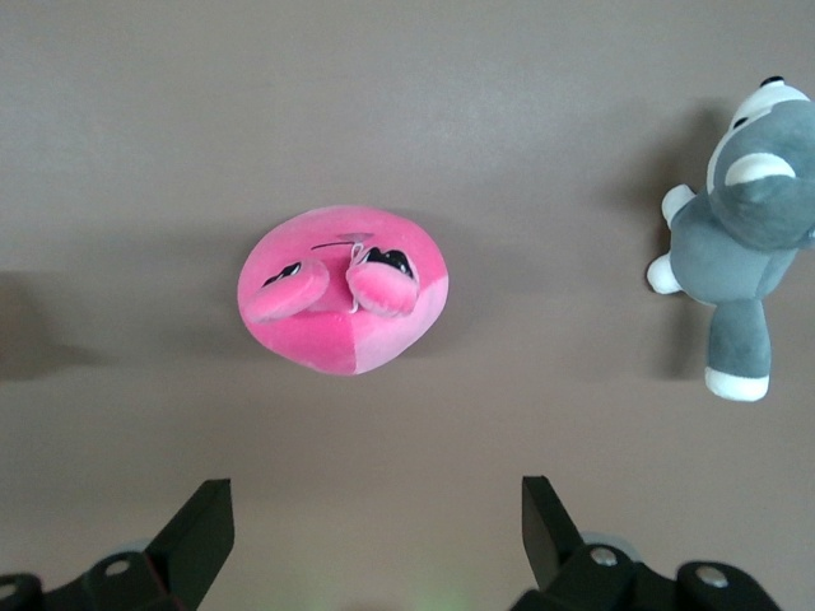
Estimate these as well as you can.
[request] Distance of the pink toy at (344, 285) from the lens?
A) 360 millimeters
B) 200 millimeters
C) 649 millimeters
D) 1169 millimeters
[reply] A
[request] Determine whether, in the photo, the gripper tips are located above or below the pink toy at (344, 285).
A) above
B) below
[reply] B
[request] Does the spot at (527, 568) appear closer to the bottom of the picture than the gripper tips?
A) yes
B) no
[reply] A
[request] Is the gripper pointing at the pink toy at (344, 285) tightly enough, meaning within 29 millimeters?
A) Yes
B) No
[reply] B
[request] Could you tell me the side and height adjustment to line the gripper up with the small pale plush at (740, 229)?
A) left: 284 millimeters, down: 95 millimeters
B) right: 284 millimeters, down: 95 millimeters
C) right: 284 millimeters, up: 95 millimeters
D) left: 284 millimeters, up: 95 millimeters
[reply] C
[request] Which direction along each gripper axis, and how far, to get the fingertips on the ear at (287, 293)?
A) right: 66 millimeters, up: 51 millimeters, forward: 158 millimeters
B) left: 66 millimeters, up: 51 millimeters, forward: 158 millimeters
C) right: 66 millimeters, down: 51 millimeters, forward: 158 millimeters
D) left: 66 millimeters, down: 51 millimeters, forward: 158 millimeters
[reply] B
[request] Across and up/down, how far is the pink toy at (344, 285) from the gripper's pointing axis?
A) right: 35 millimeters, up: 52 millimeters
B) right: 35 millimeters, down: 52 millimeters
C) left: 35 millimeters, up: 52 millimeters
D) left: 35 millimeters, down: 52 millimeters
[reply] C
